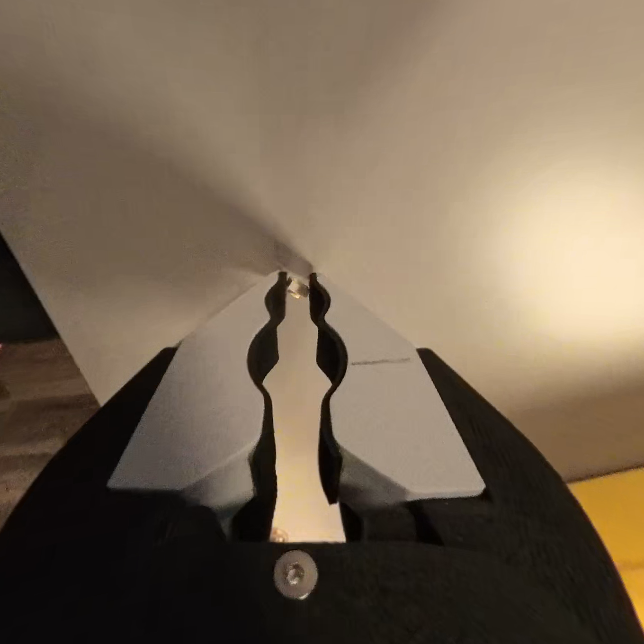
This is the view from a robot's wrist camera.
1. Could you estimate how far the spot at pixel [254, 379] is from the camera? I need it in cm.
About 9.4 cm
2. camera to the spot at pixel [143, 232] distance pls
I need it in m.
About 0.141 m
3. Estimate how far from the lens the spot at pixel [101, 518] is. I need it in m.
About 0.059 m
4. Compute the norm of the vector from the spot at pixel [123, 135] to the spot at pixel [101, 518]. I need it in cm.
About 11.6 cm
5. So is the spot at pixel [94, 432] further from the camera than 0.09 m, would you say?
Nope
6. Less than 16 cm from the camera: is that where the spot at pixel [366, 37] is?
Yep
